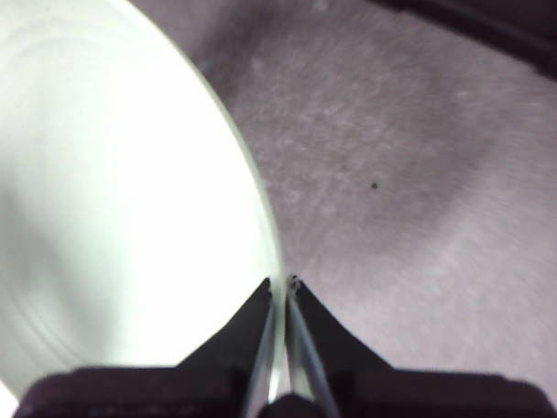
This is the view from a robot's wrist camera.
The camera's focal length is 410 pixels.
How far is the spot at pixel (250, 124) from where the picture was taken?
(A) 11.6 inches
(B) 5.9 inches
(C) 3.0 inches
A

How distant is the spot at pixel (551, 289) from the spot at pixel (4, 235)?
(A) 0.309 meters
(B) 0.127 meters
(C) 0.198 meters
A

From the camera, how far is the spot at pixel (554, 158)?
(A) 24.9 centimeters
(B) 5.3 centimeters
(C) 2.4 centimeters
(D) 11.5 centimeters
A

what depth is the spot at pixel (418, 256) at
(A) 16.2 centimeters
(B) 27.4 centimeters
B

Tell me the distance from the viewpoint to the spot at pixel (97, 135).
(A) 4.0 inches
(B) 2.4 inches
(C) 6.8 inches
C

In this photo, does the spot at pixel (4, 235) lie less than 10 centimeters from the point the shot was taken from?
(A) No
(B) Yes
A

